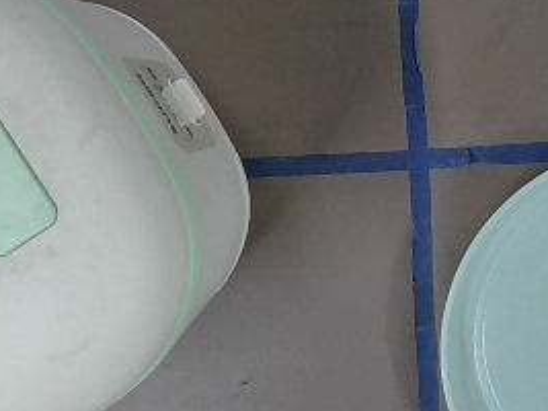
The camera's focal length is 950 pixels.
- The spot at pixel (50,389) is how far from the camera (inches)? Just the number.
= 12.8
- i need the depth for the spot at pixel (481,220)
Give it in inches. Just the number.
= 18.5
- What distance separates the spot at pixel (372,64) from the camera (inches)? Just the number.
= 18.4
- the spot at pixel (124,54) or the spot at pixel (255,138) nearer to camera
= spot at pixel (124,54)
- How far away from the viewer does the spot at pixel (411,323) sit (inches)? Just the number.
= 19.1
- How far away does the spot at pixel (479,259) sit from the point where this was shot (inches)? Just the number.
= 17.9
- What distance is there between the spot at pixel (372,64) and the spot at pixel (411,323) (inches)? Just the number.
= 5.2
